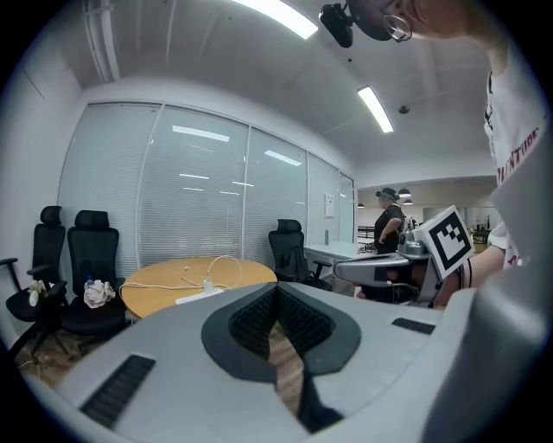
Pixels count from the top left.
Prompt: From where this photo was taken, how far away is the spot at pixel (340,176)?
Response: 2.77 meters

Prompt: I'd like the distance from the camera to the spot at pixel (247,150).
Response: 1.48 meters

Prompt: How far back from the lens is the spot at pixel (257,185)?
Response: 1.57 meters

